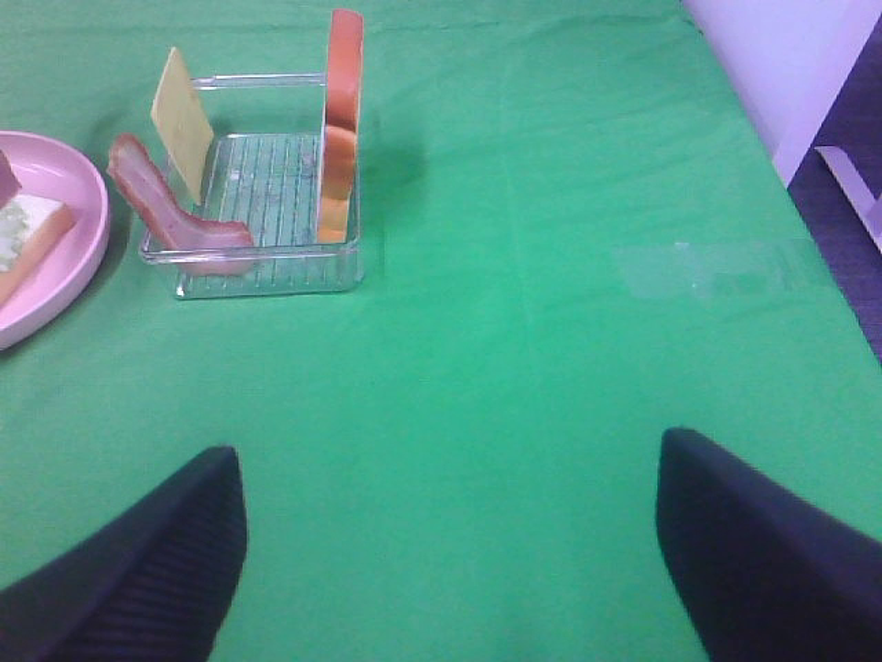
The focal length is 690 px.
When the pink bacon strip at (x=179, y=231) and the bread slice at (x=35, y=221) are slid together sideways, which edge of the pink bacon strip at (x=179, y=231) makes contact, right or left? Answer: left
Suppose the pink bacon strip at (x=179, y=231) is pushed on its right side, camera view. Does it slide toward the bread slice at (x=35, y=221)? Answer: yes
